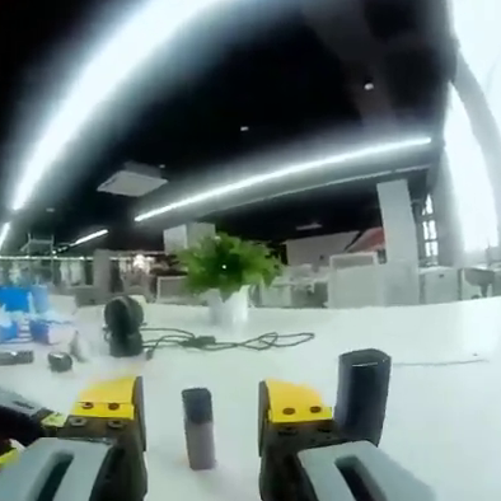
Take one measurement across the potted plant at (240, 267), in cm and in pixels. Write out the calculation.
Actual size ~ 26.4 cm
Endpoints: (204, 293), (267, 248)
Apparent size = sqrt((267 - 204)**2 + (293 - 248)**2) = 77 px
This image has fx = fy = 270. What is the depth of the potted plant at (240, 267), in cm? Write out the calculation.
Distance from the camera = focal length * actual size / apparent size = 270 * 26.4 / 77 = 92.6 cm
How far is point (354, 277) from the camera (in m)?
1.36
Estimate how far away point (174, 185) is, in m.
4.36
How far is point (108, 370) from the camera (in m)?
0.47
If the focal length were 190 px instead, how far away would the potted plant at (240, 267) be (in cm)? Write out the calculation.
Distance from the camera = focal length * actual size / apparent size = 190 * 26.4 / 77 = 65.1 cm
